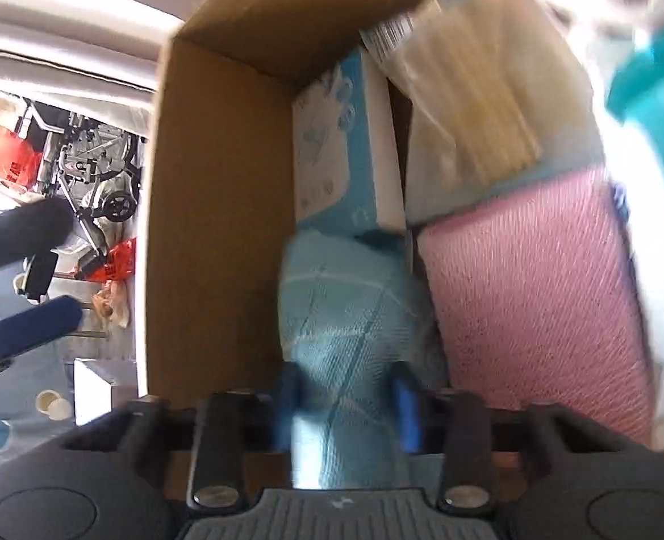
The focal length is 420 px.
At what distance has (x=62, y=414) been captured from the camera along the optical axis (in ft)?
7.153

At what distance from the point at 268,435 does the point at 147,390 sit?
94 mm

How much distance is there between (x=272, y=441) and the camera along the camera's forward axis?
9.5cm

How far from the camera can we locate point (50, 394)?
84.44 inches

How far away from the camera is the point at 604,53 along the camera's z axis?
11.4cm

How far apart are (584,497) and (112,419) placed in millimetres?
91

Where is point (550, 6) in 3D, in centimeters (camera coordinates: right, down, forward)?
(9.1, -11.3, 13.6)

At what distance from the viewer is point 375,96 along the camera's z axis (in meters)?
0.216

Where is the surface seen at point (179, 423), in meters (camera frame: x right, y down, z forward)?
(-0.035, 0.034, 0.087)

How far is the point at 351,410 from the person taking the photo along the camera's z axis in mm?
127

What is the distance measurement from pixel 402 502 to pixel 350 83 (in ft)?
0.717

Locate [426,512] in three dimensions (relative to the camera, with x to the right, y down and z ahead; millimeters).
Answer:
(14, 36, 54)

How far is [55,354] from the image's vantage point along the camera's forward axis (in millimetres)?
2196

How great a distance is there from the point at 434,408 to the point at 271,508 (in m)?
0.053

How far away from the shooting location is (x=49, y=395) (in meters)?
2.136

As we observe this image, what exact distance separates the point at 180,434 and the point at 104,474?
31 millimetres

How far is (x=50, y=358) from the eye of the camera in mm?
2168

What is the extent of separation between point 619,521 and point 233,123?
0.247 meters
